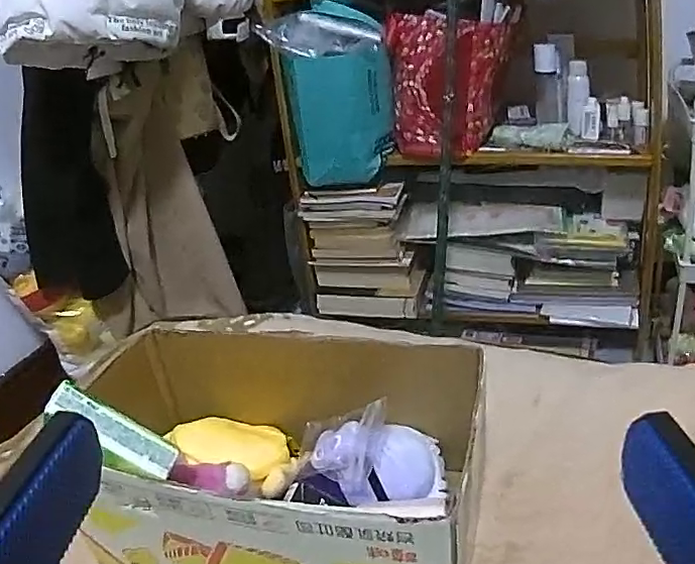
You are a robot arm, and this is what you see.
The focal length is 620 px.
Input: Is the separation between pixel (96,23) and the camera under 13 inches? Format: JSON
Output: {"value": false}
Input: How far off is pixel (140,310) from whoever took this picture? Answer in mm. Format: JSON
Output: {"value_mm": 1249}
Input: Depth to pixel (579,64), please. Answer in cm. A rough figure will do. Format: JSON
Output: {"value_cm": 105}
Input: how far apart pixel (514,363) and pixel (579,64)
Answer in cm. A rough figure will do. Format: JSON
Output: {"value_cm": 74}
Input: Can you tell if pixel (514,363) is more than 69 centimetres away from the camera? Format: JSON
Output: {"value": false}
